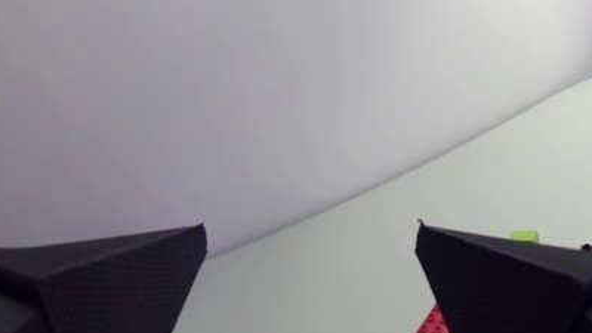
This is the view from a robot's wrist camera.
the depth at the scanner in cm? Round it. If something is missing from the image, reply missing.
missing
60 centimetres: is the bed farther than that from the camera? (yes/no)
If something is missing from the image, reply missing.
missing
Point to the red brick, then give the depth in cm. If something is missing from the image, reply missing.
[426, 329], 28 centimetres
